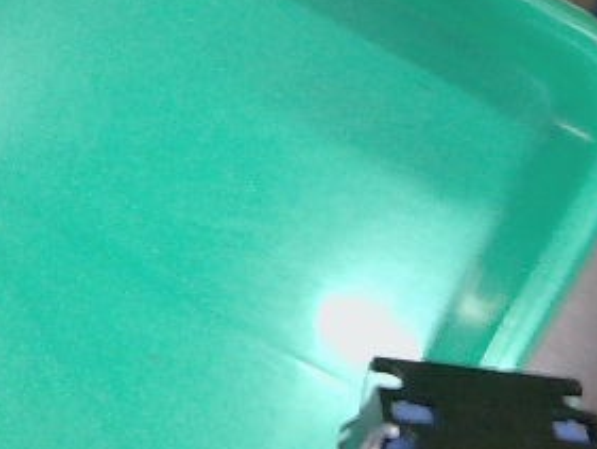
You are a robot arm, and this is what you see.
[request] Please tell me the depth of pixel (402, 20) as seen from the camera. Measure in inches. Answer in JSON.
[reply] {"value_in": 10}
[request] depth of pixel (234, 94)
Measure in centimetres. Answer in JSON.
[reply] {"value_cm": 27}
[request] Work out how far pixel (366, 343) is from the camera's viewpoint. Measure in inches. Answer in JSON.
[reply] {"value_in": 11}
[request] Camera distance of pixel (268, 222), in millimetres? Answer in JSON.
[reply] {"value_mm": 282}
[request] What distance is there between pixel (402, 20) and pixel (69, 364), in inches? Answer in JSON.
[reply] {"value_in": 6}
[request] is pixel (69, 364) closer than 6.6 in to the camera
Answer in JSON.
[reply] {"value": false}
